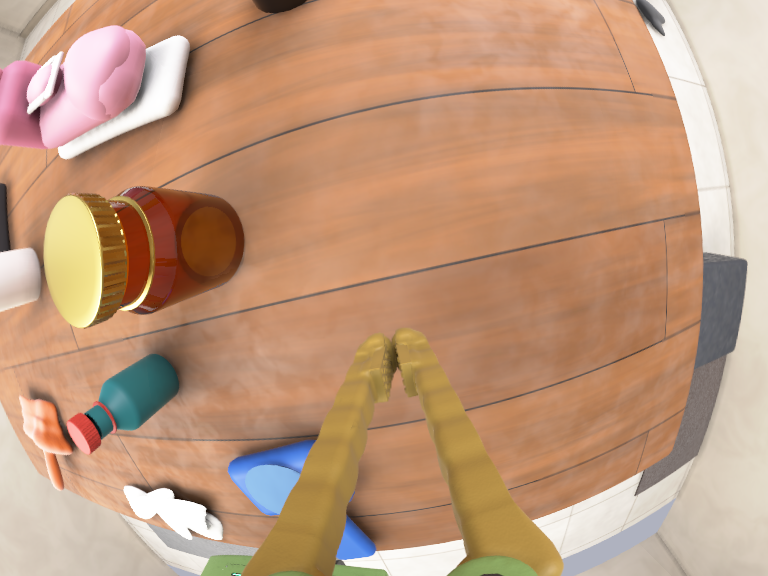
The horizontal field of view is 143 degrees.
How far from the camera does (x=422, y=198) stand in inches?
9.26

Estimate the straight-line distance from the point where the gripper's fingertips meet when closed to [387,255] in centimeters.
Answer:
9.8

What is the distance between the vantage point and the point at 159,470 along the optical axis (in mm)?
313

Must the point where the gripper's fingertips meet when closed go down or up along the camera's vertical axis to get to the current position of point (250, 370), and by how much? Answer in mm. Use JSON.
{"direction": "down", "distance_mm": 43}

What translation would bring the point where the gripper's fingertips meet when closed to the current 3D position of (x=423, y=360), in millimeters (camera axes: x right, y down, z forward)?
(12, -4, -37)

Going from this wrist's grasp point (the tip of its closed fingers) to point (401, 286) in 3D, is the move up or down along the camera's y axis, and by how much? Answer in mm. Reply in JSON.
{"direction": "up", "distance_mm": 38}

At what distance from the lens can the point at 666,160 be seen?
0.701ft

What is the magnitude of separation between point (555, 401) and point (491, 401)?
74 millimetres

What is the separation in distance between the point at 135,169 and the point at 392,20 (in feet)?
0.966

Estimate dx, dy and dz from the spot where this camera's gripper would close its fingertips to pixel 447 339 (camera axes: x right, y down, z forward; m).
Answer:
(0.049, 0.008, 0.087)

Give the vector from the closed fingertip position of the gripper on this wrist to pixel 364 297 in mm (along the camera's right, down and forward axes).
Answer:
(-22, -29, 82)

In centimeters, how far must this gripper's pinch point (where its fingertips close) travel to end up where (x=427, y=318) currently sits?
9.0

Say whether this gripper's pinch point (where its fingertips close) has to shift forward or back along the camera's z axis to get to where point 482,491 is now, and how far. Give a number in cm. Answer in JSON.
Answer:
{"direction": "back", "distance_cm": 11.4}

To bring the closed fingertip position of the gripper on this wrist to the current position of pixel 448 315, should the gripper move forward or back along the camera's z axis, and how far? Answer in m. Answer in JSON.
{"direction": "forward", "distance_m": 0.083}

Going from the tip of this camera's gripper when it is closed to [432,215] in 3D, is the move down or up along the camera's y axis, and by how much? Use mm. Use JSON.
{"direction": "up", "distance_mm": 94}

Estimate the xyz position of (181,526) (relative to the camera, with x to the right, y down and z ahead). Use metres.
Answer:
(-0.330, 0.389, 0.316)

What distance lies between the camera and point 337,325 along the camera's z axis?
0.844 ft

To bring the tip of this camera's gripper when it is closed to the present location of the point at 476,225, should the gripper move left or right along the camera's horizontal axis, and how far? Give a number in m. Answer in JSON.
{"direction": "right", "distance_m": 0.069}

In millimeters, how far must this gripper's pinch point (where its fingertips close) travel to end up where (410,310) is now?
87

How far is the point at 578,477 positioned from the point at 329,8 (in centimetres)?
59.8
